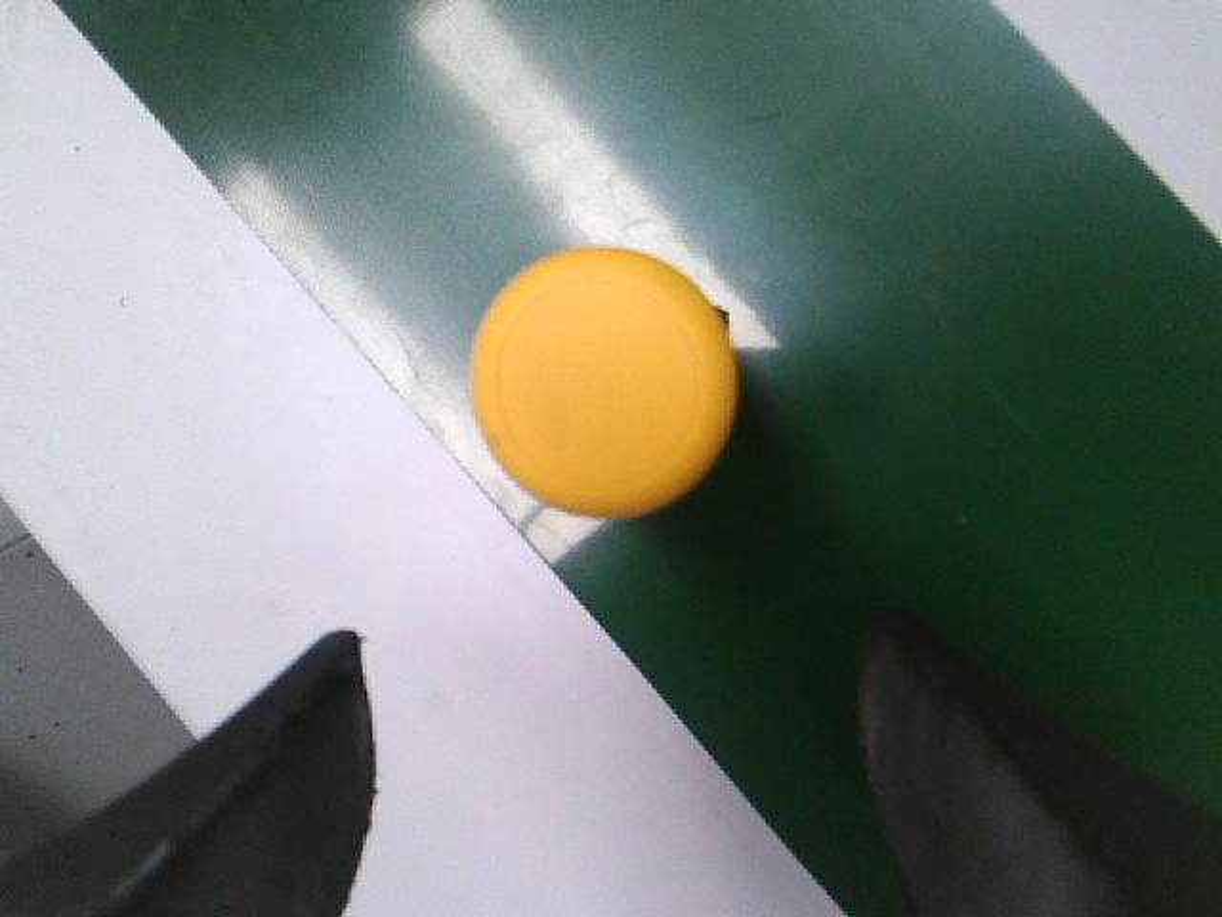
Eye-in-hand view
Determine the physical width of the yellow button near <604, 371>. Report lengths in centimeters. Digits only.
3.4
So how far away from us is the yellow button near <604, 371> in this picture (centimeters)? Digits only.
11.6
